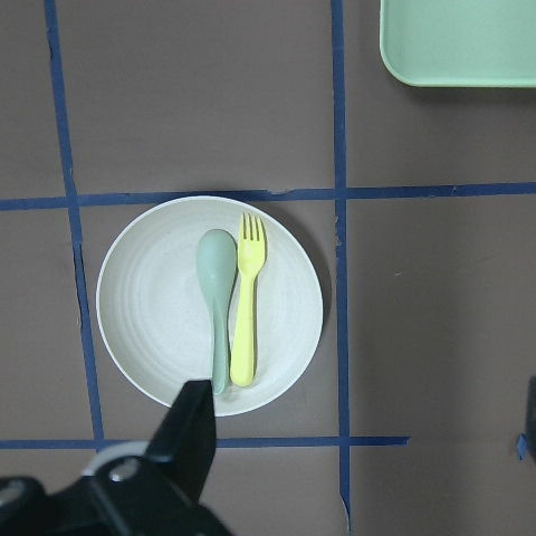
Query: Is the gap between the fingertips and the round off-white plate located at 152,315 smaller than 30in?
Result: Yes
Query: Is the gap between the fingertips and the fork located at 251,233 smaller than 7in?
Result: No
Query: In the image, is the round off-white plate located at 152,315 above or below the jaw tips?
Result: Above
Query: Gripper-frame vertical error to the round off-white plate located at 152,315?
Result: Down 2.9in
